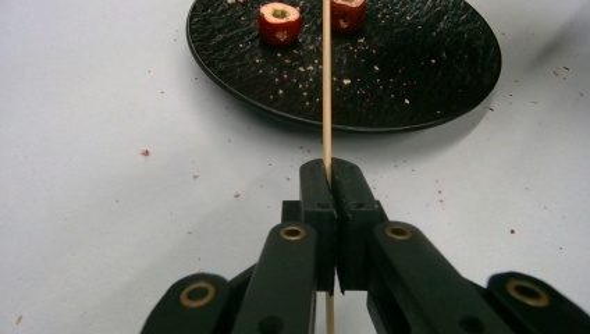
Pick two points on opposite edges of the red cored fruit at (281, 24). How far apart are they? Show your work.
Actual span ≈ 2.8 cm
Edge pixels: (258, 24), (301, 24)
Span in the image = 301 - 258 = 43 px
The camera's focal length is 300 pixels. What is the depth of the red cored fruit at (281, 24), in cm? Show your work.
Distance from the camera = focal length × actual span / span in the image = 300 × 2.8 / 43 = 19.5 cm
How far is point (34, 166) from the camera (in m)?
0.152
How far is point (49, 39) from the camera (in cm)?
21.3
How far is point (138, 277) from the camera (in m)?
0.124
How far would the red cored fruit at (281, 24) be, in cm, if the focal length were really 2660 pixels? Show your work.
Distance from the camera = focal length × actual span / span in the image = 2660 × 2.8 / 43 = 173.2 cm
